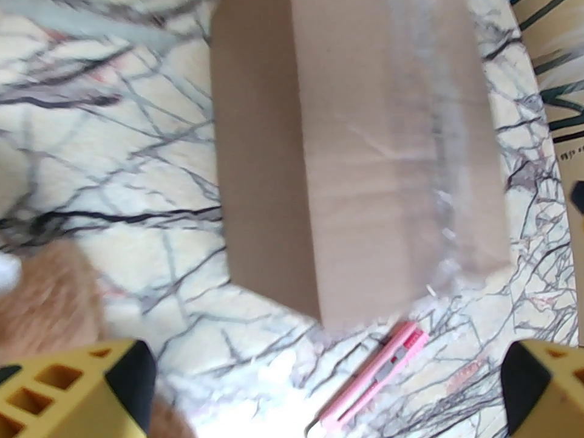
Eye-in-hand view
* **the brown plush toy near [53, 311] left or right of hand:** Left.
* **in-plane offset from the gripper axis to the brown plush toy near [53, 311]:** Left 4.8 in, then down 1.7 in.
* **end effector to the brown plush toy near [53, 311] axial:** 1.7 in.
